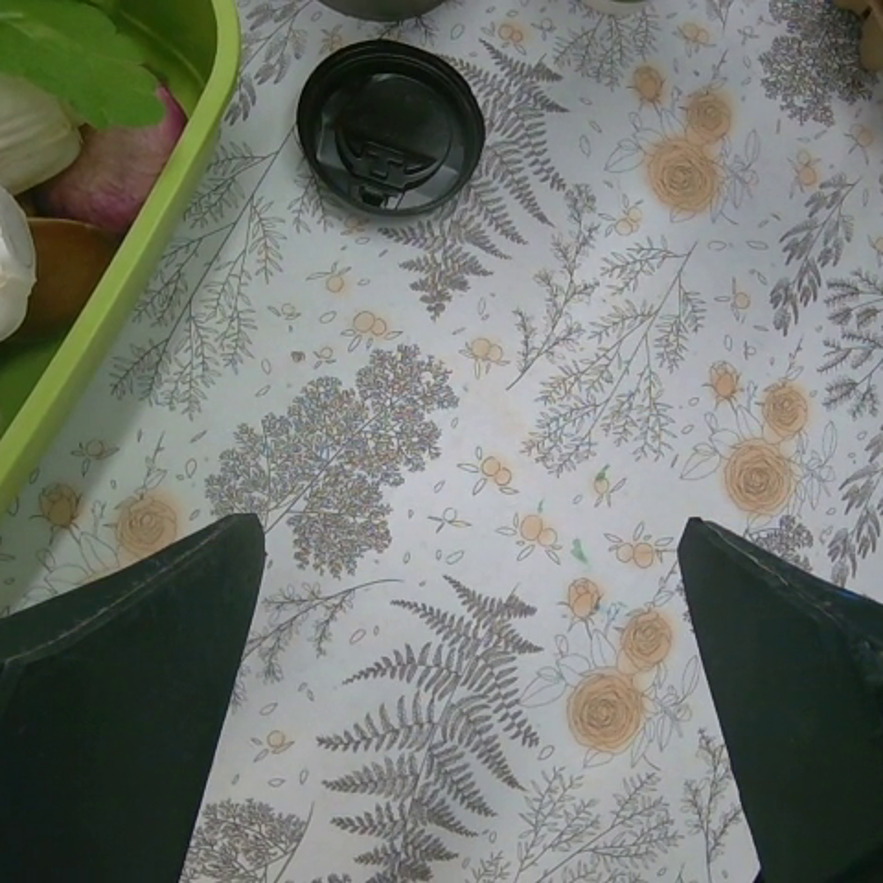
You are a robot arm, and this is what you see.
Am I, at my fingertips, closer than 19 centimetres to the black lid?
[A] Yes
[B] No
B
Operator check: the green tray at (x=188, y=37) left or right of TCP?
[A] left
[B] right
A
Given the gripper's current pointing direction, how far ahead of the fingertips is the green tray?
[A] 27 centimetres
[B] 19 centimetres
A
